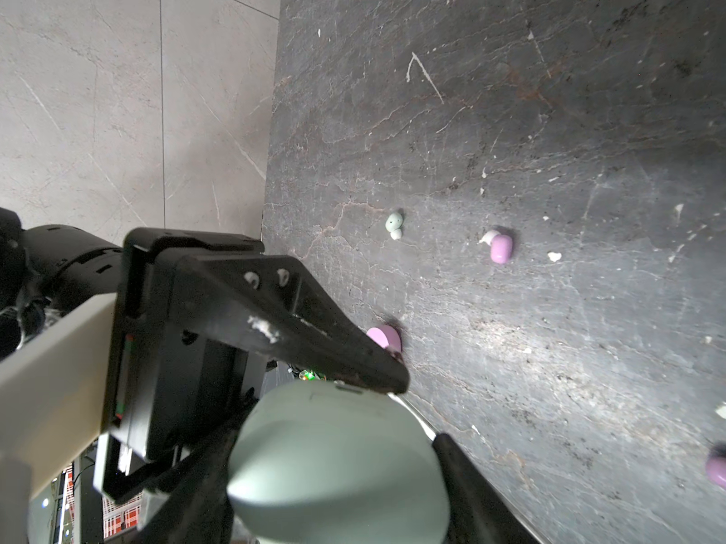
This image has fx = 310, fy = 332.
Has the spot at pixel (665, 413) got more than 0.4 m of space between it and the camera?
no

What is the depth value of the spot at pixel (186, 59), in metres?
approx. 0.526 m

Estimate how far from the lens the spot at pixel (76, 103) is. In metres, please.
approx. 0.453 m

Roughly how far is the spot at pixel (440, 508) from the spot at pixel (643, 32) in the actual scene, in metres?
approx. 0.264 m

The spot at pixel (553, 420) or the spot at pixel (440, 508): which one is nearer the camera?
the spot at pixel (440, 508)

Is the spot at pixel (643, 32) nearer the camera than the spot at pixel (510, 276), or is it the reverse?
the spot at pixel (643, 32)

Between the spot at pixel (553, 420) and the spot at pixel (510, 276), what's the distance, in metres?
approx. 0.105 m

